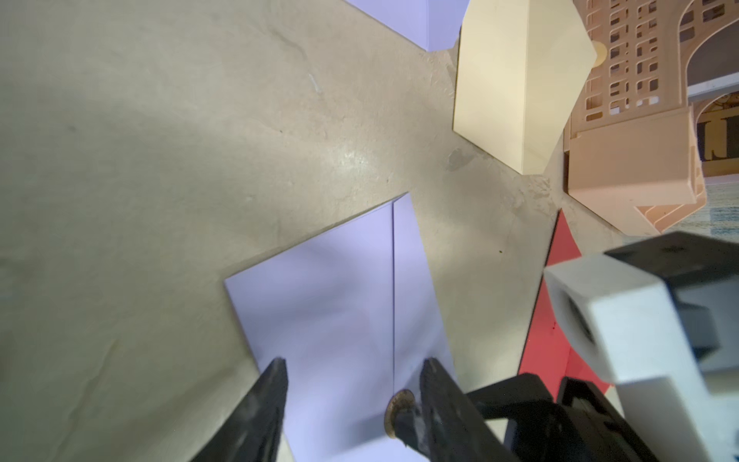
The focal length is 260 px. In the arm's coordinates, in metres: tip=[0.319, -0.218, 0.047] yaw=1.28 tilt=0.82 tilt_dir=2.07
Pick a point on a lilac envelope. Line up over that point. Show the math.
Lilac envelope: pixel (337, 307)
Where the gripper would land: (316, 344)
Gap right in the image ~ 0.011 m
Gap up in the image ~ 0.015 m
Image right, in the arm's axes = (cos(yaw), sin(yaw)) = (cos(1.28), sin(1.28)) = (0.287, 0.958)
Image up, in the arm's axes = (-sin(yaw), cos(yaw)) = (-0.958, 0.287)
Move = gap right * image right + gap up * image up = 0.011 * (0.287, 0.958) + 0.015 * (-0.958, 0.287) = (-0.011, 0.015) m
Target = tip + move = (0.319, -0.218) + (-0.011, 0.015) = (0.308, -0.203) m
Distance to move = sqrt((-0.011)**2 + 0.015**2) = 0.019 m
Lined up before moving (within 0.02 m)? 0.019 < 0.02, so yes
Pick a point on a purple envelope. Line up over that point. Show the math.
Purple envelope: pixel (427, 21)
Where the gripper would land: (316, 344)
Gap right in the image ~ 0.076 m
Gap up in the image ~ 0.183 m
Image right, in the arm's axes = (cos(yaw), sin(yaw)) = (cos(1.28), sin(1.28)) = (0.287, 0.958)
Image up, in the arm's axes = (-sin(yaw), cos(yaw)) = (-0.958, 0.287)
Move = gap right * image right + gap up * image up = 0.076 * (0.287, 0.958) + 0.183 * (-0.958, 0.287) = (-0.154, 0.125) m
Target = tip + move = (0.319, -0.218) + (-0.154, 0.125) = (0.165, -0.093) m
Distance to move = sqrt((-0.154)**2 + 0.125**2) = 0.198 m
Lined up before moving (within 0.02 m)? 0.198 >= 0.02, so no
